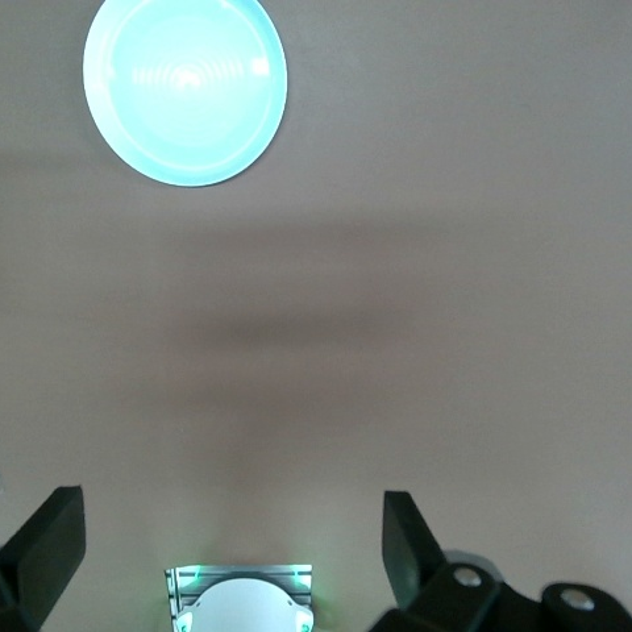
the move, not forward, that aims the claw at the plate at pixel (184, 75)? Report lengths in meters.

left by 0.067 m, up by 0.249 m

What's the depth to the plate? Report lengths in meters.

0.475 m

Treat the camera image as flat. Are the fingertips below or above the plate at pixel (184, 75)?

below

